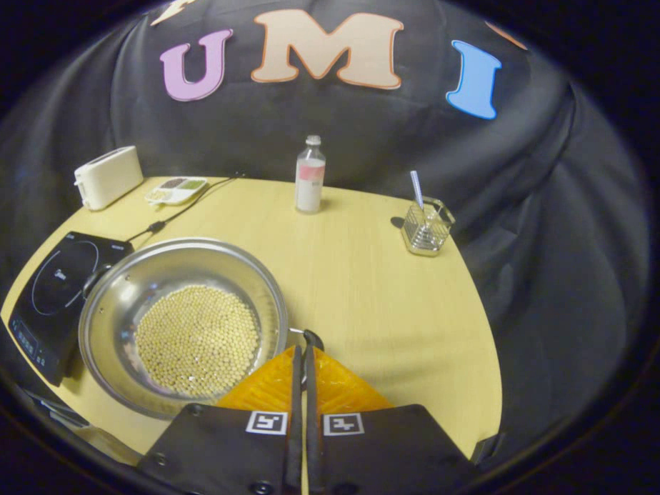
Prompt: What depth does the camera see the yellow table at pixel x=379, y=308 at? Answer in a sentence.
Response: The yellow table at pixel x=379, y=308 sits about 345mm away.

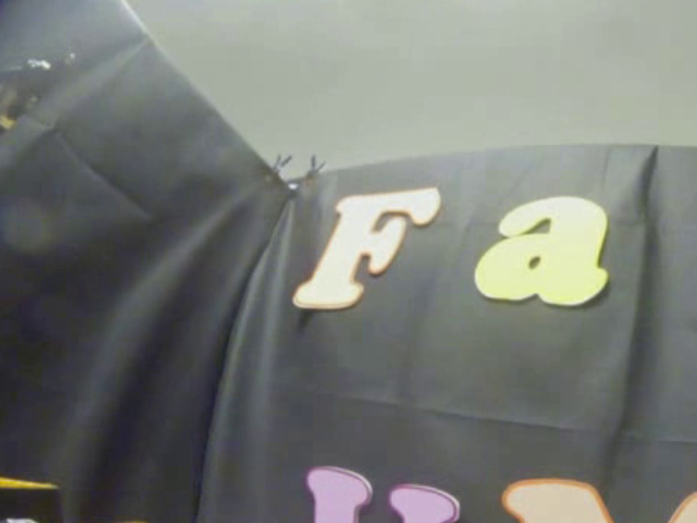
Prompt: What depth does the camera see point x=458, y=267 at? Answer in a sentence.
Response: Point x=458, y=267 sits about 830mm away.

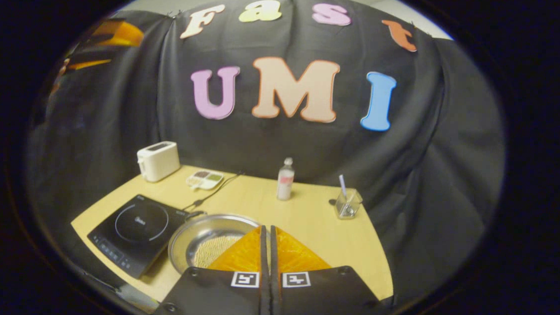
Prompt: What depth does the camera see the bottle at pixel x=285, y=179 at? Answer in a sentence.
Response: The bottle at pixel x=285, y=179 sits about 641mm away.

